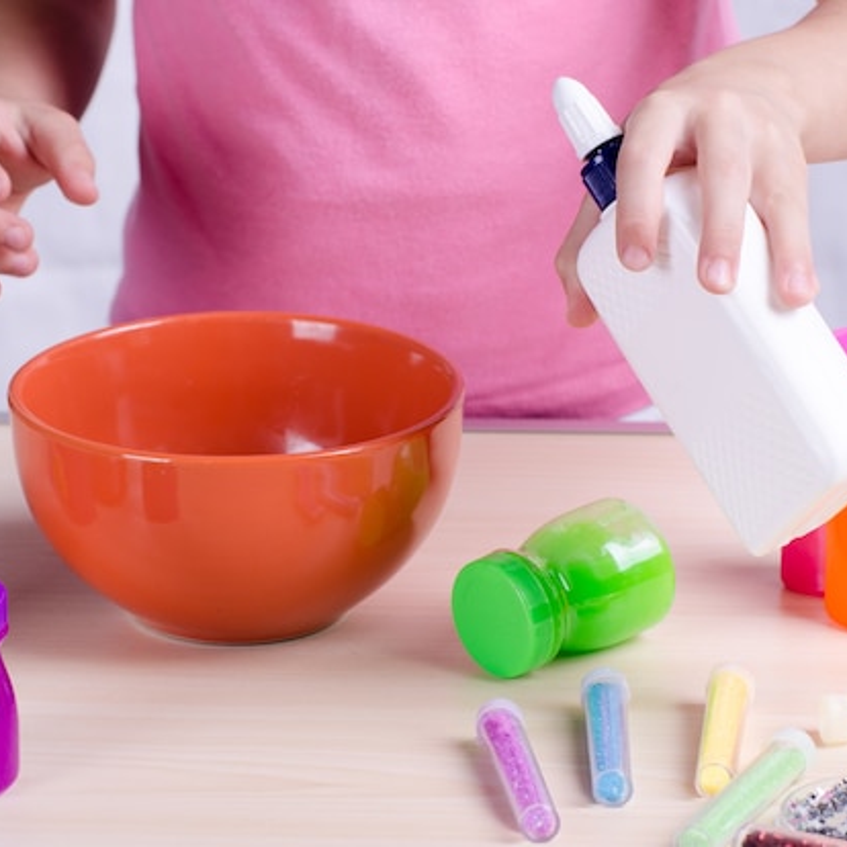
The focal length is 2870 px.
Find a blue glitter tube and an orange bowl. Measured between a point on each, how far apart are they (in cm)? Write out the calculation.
Blue glitter tube: pixel (608, 735), depth ≈ 90.9 cm
Orange bowl: pixel (238, 467), depth ≈ 93.4 cm
Offset in the image plane ≈ 14.5 cm
Depth offset = 93.4 - 90.9 = 2.5 cm
Distance = sqrt(offset in the image plane^2 + depth offset^2) = sqrt(14.5^2 + 2.5^2) = 14.7 cm
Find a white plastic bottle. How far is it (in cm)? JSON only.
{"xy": [729, 357], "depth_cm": 87.6}
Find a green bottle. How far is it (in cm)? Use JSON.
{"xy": [563, 590], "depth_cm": 96.3}
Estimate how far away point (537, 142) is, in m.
1.26
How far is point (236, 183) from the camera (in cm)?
128.4
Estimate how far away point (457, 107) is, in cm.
124.9
